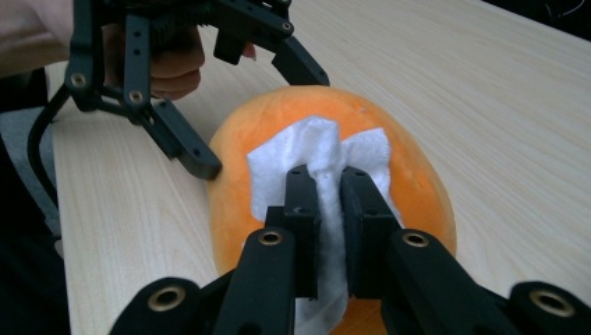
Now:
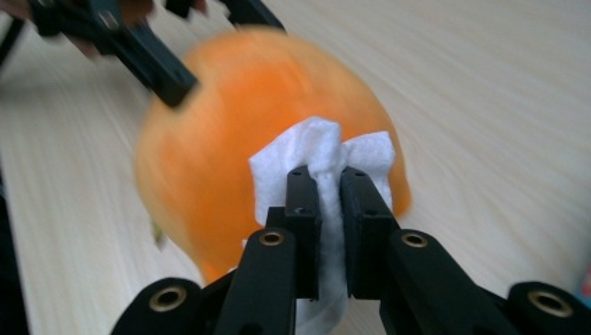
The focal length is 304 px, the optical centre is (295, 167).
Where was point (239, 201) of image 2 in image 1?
hidden
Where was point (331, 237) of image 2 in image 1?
moved
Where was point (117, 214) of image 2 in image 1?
[156, 245]
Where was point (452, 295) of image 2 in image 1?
on the gripper
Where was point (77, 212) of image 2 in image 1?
[120, 240]
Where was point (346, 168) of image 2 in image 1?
moved
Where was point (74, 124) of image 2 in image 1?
[122, 156]
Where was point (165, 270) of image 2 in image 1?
hidden
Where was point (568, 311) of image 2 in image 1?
on the gripper
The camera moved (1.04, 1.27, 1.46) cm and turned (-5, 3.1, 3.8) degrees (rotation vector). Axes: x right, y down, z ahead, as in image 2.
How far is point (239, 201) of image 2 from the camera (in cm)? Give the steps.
Same point in image 1: hidden, so can't triangulate
Depth by eye ≈ 10.5 cm
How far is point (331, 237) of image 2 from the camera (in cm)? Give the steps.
Same point in image 1: it moved, so can't triangulate
Depth by eye ≈ 8.7 cm
